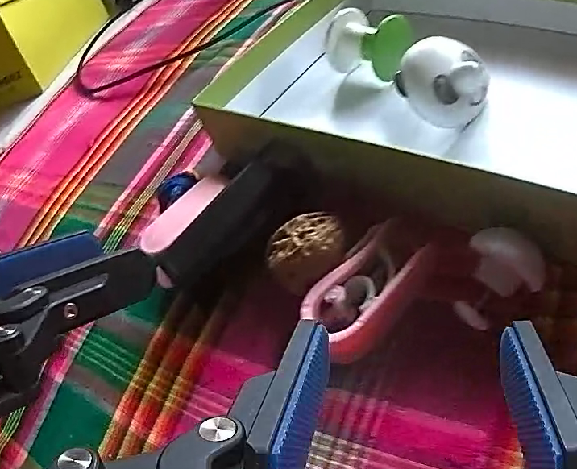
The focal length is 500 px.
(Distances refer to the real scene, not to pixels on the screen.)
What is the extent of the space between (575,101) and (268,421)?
18.7cm

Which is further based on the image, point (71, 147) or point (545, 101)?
point (71, 147)

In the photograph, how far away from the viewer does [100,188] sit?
270 mm

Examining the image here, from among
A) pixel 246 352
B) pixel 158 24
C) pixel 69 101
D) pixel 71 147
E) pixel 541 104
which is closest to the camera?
pixel 246 352

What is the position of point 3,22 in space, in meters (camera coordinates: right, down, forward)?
(-0.268, -0.177, 0.363)

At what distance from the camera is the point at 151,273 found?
0.570 ft

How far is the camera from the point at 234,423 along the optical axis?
8.5 cm

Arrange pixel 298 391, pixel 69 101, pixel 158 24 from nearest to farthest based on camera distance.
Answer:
pixel 298 391
pixel 69 101
pixel 158 24

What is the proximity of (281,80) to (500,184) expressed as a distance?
15.1 centimetres

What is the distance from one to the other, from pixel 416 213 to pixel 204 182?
86 mm

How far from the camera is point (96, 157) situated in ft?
0.963

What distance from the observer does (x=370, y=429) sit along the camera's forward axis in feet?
0.451

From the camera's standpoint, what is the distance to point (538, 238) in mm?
141

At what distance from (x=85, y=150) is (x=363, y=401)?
249 mm

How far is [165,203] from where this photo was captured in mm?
210

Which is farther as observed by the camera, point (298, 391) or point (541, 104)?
point (541, 104)

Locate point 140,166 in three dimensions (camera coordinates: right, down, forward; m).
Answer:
(-0.084, -0.036, 0.267)

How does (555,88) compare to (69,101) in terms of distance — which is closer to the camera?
(555,88)

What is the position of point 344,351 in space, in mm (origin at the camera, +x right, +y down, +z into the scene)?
(16, 35, 144)

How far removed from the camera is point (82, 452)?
0.078 metres

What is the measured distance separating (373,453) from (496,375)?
43mm

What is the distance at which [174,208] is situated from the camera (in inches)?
7.63
